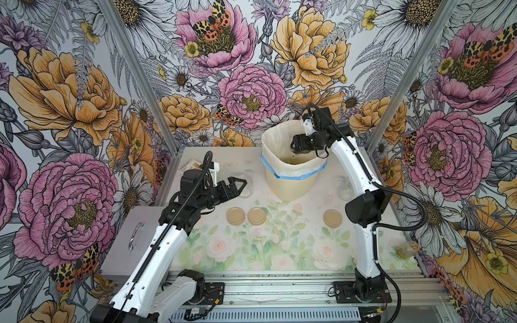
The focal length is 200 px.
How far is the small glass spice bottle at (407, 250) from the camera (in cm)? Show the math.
Opposite edges: (396, 255), (418, 244)
Actual size ~ 9.8 cm
Size in the image = sqrt((418 - 396)**2 + (255 - 244)**2) = 25 px
Depth = focal length * actual size / size in the image = 200 * 9.8 / 25 = 78.4 cm
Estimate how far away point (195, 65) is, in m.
0.90
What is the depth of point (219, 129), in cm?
116.6
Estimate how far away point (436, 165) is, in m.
0.80
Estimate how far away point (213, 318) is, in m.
0.71
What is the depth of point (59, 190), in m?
0.56
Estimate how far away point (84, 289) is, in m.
0.64
